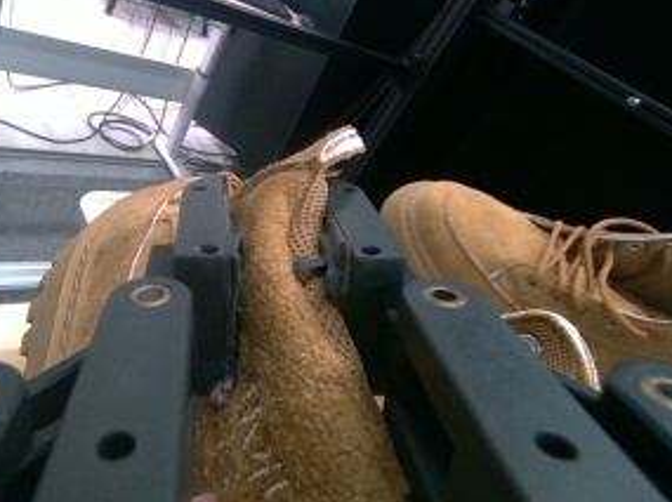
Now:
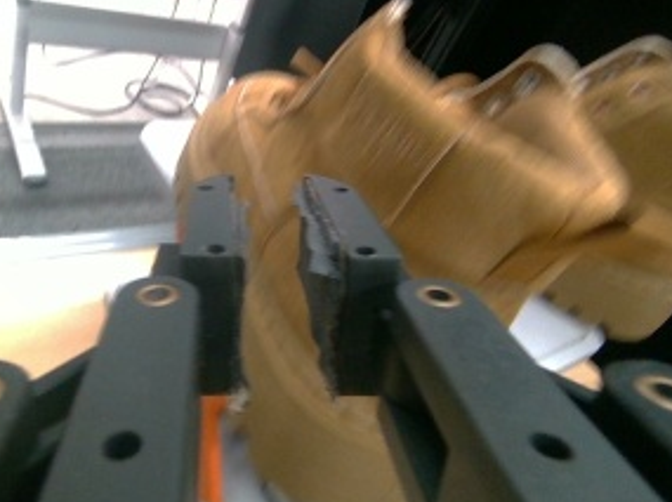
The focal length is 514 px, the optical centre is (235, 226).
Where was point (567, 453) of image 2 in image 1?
on the gripper
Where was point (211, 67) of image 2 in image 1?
[173, 107]
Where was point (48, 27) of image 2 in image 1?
[14, 54]
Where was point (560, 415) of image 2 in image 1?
on the gripper
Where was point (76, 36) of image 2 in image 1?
[42, 66]
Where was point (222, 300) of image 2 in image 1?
on the gripper
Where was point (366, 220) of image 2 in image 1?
on the gripper
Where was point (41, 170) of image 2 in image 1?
out of view
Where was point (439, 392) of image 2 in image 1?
on the gripper
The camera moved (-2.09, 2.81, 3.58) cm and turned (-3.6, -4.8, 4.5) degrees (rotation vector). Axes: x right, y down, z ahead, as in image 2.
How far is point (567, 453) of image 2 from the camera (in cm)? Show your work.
In image 1: it moves with the camera, so can't triangulate
Depth by eye ≈ 5.0 cm
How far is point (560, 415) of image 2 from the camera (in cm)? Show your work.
In image 1: it moves with the camera, so can't triangulate
Depth by eye ≈ 5.4 cm
